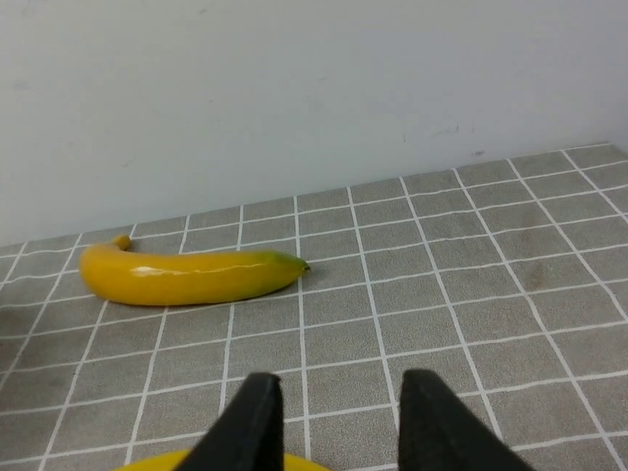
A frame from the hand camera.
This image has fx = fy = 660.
Who's farther from the camera here, pixel column 364, row 63 or pixel column 451, row 286? Return JSON.
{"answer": "pixel column 364, row 63"}
What is the distance between the camera and pixel column 25, row 47, in mm? Return JSON.
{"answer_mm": 521}
Does pixel column 241, row 79 sit beyond the 900 mm mark from the camera? Return JSON.
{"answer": false}
For the log: distance between pixel column 241, row 79 and pixel column 364, row 63, in mm? Return JSON.
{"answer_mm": 102}
i need the depth for pixel column 402, row 216
I need it in mm. Return JSON.
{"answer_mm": 541}
Tell me how far into the scene pixel column 82, row 91 sits, measured from the camera. I need it in mm. Return JSON.
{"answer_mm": 543}
